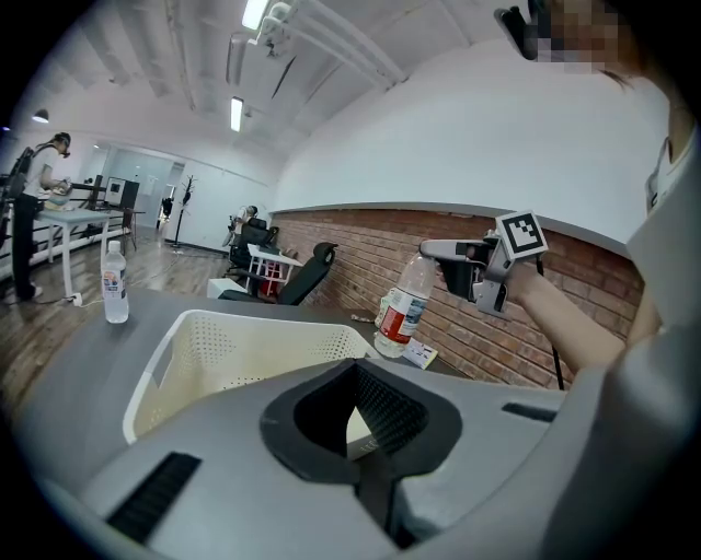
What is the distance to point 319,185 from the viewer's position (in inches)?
67.51

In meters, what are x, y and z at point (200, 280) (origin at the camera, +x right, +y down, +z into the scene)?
(-2.324, 0.047, 2.055)

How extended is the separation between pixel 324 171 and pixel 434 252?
190.7cm

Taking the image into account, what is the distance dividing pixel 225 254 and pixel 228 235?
704 millimetres

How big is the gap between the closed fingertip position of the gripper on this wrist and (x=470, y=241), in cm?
22.7

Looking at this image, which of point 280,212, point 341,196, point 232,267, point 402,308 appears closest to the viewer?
point 402,308

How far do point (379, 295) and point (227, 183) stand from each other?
15.429 ft

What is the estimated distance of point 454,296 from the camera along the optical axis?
69.2 centimetres

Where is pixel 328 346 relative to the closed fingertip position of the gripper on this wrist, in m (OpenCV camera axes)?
(-0.064, 0.114, 0.274)

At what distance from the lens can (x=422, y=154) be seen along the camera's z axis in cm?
76.7

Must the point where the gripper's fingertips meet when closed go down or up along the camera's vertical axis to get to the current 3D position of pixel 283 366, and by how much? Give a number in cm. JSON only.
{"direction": "down", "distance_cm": 15.0}

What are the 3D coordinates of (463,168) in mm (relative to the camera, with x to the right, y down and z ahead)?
(515, -497, 590)

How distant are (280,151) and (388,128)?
13.368 ft

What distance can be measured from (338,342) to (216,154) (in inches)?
204.82

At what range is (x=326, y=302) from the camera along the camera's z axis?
144.7cm

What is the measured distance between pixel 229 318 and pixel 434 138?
1.199m

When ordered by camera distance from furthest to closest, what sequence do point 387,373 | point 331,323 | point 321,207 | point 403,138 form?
point 321,207, point 403,138, point 331,323, point 387,373

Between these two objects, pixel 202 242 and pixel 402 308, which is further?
pixel 202 242

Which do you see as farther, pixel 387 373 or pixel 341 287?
pixel 341 287

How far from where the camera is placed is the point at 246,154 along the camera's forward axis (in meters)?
3.272

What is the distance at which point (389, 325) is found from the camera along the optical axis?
299 millimetres

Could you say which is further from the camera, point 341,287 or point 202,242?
point 202,242

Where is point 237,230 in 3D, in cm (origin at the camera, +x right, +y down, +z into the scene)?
(-258.6, -107.9, 326.6)

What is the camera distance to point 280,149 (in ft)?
11.571

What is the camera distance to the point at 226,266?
3.073m

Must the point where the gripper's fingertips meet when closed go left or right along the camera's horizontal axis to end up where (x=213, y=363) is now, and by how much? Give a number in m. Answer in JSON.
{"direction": "left", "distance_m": 0.290}

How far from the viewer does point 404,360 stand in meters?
0.610
